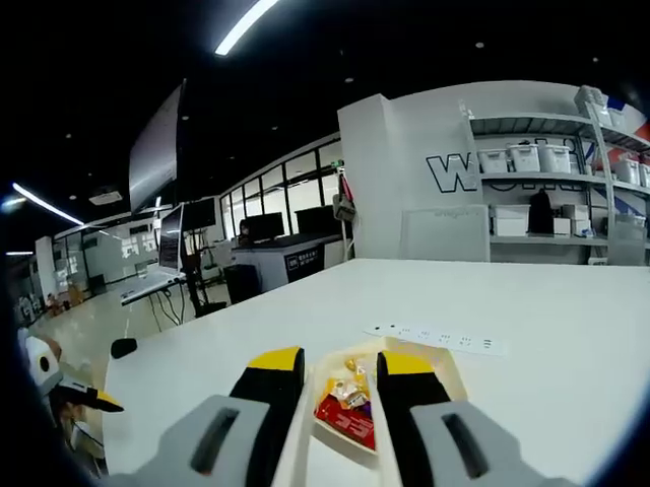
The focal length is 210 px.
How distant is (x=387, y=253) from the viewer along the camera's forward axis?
8.061 ft

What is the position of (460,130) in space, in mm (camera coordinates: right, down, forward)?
(1380, -1386, 1814)

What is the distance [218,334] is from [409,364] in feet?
1.660

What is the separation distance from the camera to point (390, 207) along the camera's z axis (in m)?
2.324

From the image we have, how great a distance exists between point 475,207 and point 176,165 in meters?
1.123

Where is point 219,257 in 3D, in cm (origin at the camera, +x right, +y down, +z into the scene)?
(-259.2, 7.8, 420.9)

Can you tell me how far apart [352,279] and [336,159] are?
9.836 feet

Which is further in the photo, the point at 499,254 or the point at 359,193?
the point at 359,193

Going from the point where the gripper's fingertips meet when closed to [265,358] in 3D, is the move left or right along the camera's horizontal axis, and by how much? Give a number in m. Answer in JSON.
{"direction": "left", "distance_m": 0.044}

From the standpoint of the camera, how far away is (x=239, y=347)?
1.281ft

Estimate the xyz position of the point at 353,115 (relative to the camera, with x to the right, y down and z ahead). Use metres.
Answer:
(0.207, -1.761, 2.300)

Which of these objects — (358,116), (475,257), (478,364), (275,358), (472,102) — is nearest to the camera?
(275,358)

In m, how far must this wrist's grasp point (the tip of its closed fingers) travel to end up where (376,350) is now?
0.226

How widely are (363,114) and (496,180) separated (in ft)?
5.661

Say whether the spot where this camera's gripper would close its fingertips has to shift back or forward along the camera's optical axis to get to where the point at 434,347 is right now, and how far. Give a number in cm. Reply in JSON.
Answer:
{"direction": "forward", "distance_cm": 14.9}

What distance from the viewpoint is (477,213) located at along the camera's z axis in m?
0.784

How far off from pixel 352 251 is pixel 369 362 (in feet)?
8.155

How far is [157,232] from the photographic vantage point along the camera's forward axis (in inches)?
175.36

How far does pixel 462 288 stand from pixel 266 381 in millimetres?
622

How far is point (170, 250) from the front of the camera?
61.4 cm

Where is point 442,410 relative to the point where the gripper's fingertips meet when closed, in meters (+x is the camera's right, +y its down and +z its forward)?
(0.027, 0.002, -0.073)

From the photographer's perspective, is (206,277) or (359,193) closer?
(359,193)

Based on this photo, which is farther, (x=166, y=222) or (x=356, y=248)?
(x=356, y=248)

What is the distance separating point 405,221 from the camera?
101.5 centimetres

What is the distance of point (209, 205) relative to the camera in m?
2.210

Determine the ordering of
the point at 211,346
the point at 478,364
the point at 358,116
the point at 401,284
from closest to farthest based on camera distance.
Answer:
the point at 478,364, the point at 211,346, the point at 401,284, the point at 358,116

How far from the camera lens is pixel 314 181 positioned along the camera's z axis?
366.0 cm
